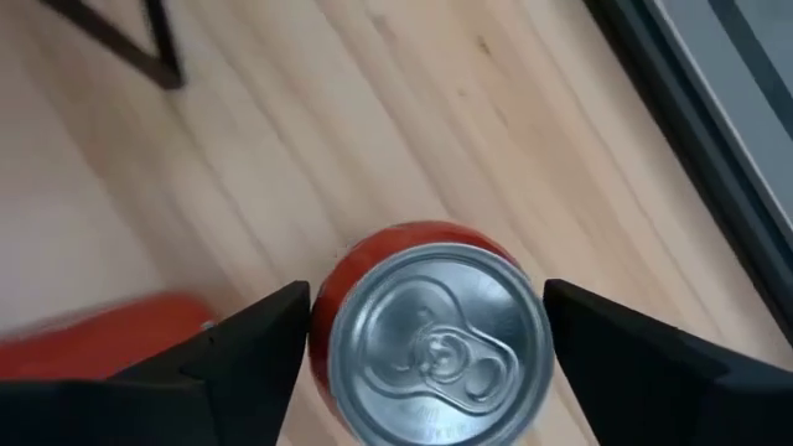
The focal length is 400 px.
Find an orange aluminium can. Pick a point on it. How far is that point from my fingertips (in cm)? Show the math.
Where the fingertips would meet: pixel (433, 292), depth ~ 10.9 cm
Orange aluminium can: pixel (430, 348), depth ~ 9.2 cm
Ahead = object depth - fingertip depth = 9.2 - 10.9 = -1.7 cm
Right of the fingertips ~ -0.2 cm
Down from the fingertips ~ 1.0 cm
Straight-line distance = sqrt(ahead**2 + right**2 + down**2) = sqrt((-1.7)**2 + (-0.2)**2 + 1.0**2) = 2.0 cm
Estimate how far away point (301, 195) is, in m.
0.212
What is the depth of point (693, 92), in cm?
21.8
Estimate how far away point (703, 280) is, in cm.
23.5
